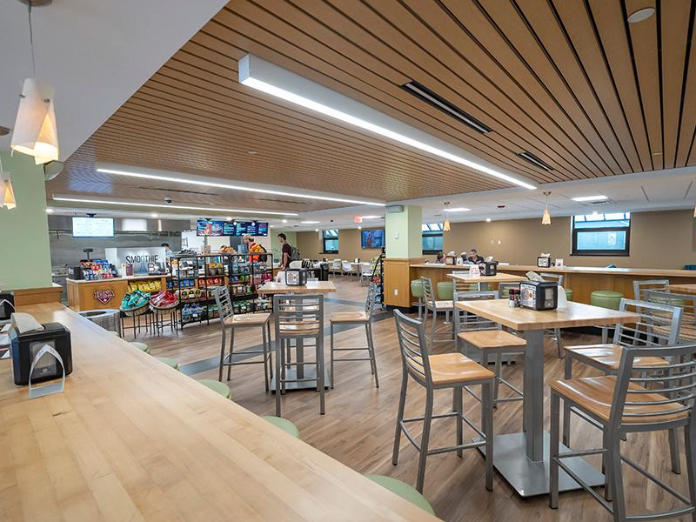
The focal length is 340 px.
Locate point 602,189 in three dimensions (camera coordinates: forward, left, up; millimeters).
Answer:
(5961, -4590, 1293)

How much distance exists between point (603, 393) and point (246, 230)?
7.68 meters

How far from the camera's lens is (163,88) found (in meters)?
2.23

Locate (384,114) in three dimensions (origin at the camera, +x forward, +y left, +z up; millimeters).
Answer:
(2668, -289, 1160)

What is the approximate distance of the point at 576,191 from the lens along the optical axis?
6.07 metres

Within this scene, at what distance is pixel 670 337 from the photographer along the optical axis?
2.12m

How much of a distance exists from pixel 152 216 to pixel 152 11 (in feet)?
31.7

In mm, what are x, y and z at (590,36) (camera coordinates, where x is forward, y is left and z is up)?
(1693, -1240, 1145)

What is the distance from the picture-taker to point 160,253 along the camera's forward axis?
10.2 m

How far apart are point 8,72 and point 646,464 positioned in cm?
445

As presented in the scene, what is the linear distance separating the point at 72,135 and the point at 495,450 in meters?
4.05

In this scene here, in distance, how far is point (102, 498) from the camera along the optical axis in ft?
2.35

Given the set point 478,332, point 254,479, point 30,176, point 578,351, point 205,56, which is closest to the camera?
point 254,479

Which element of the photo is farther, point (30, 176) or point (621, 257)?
point (621, 257)

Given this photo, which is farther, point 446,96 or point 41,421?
point 446,96

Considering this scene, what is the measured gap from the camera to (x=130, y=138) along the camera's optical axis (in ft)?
10.8

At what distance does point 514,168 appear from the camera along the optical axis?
184 inches

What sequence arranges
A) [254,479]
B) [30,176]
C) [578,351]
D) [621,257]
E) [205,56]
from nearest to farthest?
[254,479] → [205,56] → [578,351] → [30,176] → [621,257]

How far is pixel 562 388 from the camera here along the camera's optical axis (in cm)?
179

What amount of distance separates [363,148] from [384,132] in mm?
853

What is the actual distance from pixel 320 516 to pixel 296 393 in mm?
2972

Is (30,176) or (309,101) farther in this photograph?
(30,176)

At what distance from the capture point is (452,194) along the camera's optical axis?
22.5 feet
